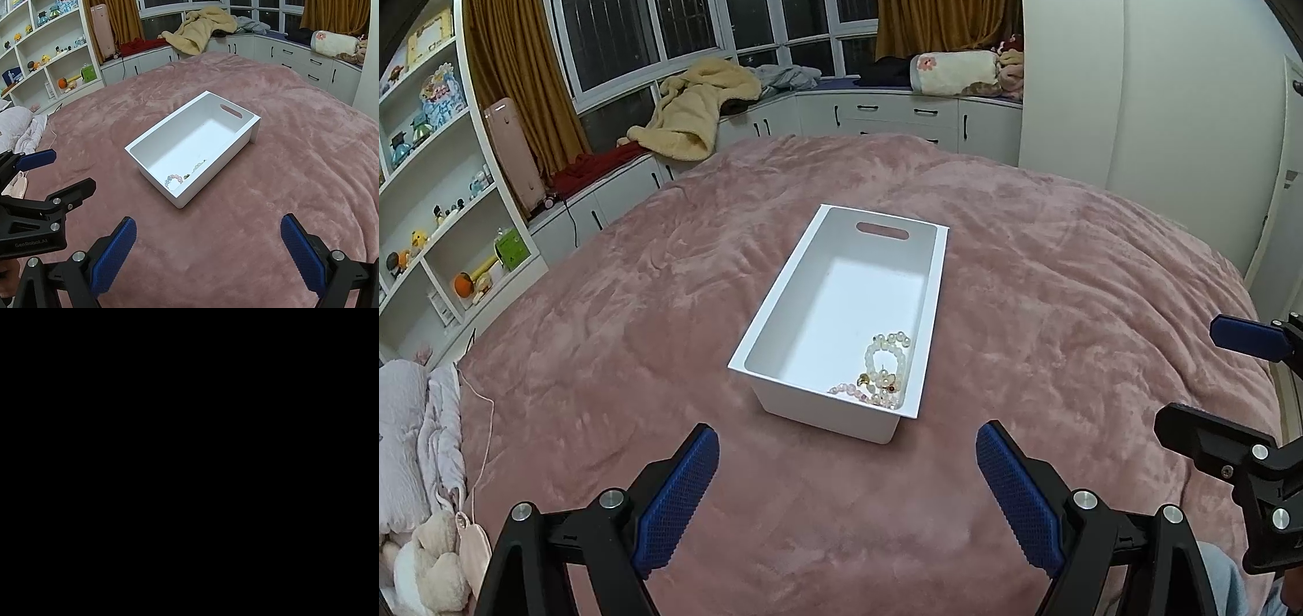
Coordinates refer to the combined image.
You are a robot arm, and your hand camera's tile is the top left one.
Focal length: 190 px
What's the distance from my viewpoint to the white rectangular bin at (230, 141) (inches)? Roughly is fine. Looks like 16 in.
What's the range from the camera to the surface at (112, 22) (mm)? About 1422 mm.
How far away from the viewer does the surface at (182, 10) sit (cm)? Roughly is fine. It's roughly 186 cm from the lens.
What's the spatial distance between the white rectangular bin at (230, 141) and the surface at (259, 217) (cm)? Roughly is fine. About 18 cm, straight-line.
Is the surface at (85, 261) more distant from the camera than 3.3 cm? Yes.
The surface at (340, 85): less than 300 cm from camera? Yes.
